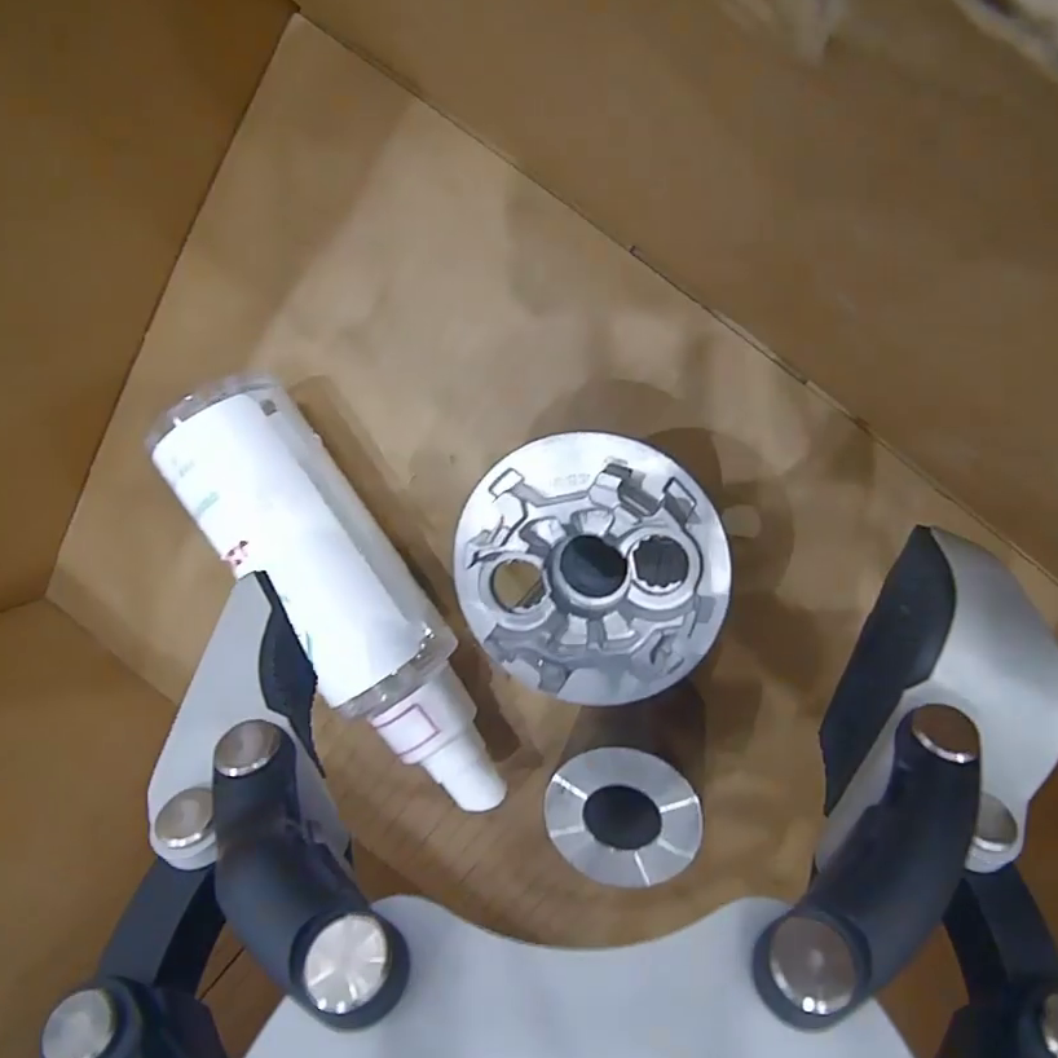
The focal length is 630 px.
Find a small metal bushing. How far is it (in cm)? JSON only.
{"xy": [622, 815], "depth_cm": 14.6}
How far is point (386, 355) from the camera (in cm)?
18.1
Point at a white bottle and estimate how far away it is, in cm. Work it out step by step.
Position in the image: (305, 564)
Edges: (195, 395), (495, 807)
Size in the image = sqrt((495 - 195)**2 + (807 - 395)**2) = 510 px
Actual size ~ 13.7 cm
Distance = focal length * actual size / size in the image = 630 * 13.7 / 510 = 16.9 cm
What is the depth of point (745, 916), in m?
0.061
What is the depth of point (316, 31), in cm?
16.4
